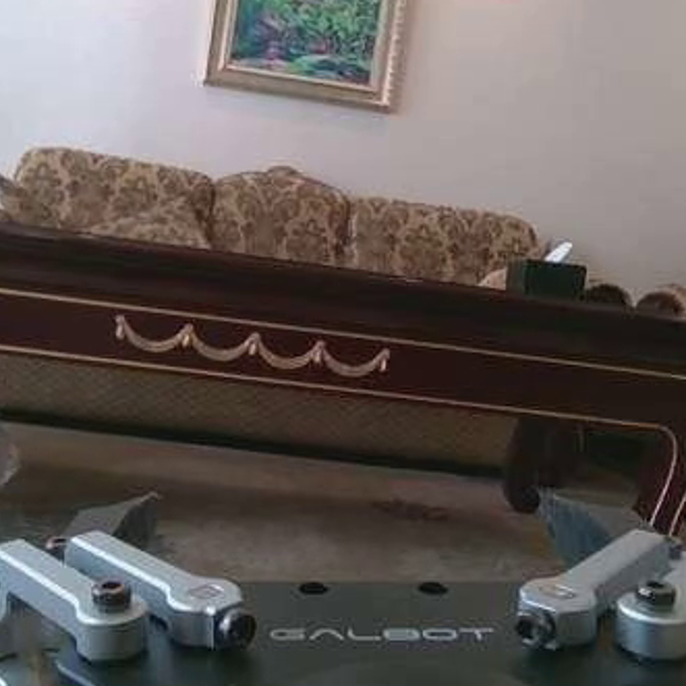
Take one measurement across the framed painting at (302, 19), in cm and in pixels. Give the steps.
Physical span ≈ 79.2 cm
Endpoints: (217, 6), (403, 35)
Span in the image = √((403 - 217)² + (35 - 6)²) = 188 px
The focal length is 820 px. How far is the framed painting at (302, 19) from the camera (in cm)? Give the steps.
Distance = focal length · physical span / span in the image = 820 · 79.2 / 188 = 345.4 cm
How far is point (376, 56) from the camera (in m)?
3.444
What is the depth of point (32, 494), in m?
1.629
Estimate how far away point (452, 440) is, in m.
2.528
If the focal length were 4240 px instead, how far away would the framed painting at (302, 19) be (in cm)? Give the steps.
Distance = focal length · physical span / span in the image = 4240 · 79.2 / 188 = 1786.2 cm
